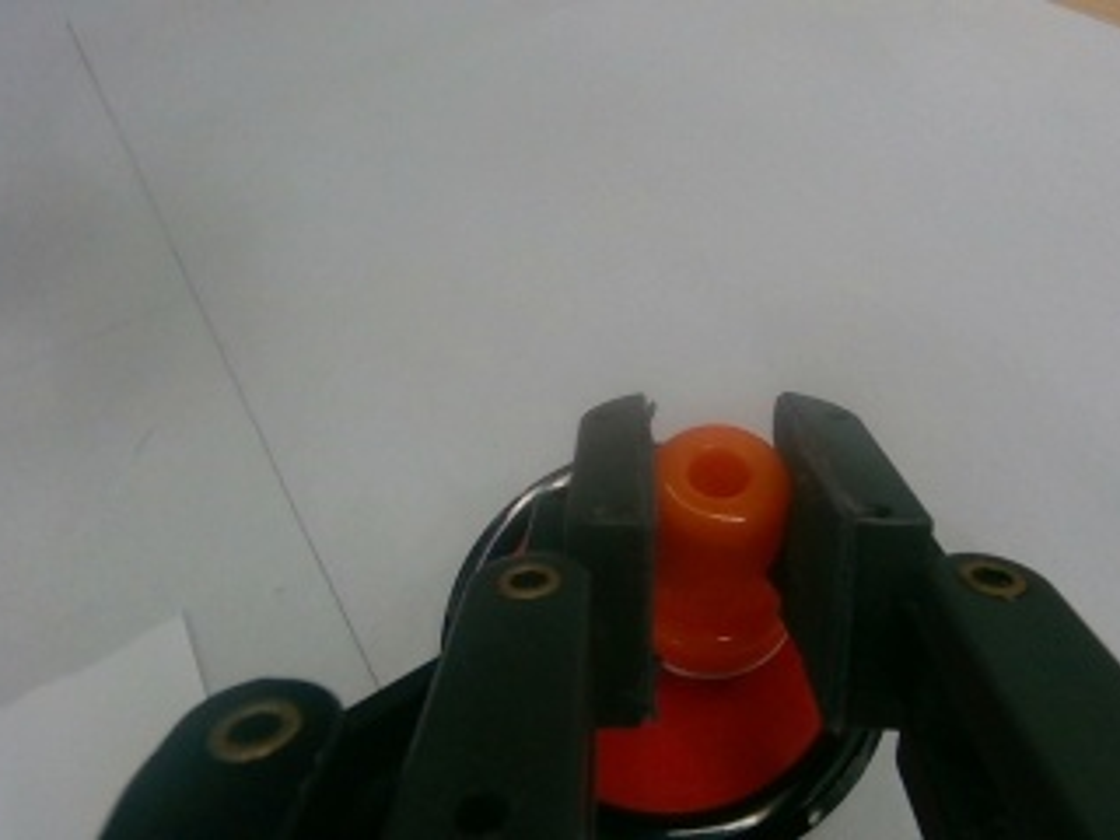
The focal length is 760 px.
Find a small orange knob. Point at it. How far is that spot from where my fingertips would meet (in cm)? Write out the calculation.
Where the fingertips would meet: at (706, 463), depth ≈ 11.2 cm
Small orange knob: at (722, 474), depth ≈ 9.5 cm
Forward = object depth - fingertip depth = 9.5 - 11.2 = -1.7 cm
Right of the fingertips ≈ 0.1 cm
Down from the fingertips ≈ 0.0 cm
Total distance = sqrt(forward^2 + right^2 + down^2) = sqrt((-1.7)^2 + 0.1^2 + 0.0^2) = 1.7 cm
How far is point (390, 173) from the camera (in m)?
0.221
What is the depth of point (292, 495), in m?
0.150
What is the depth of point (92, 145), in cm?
23.7
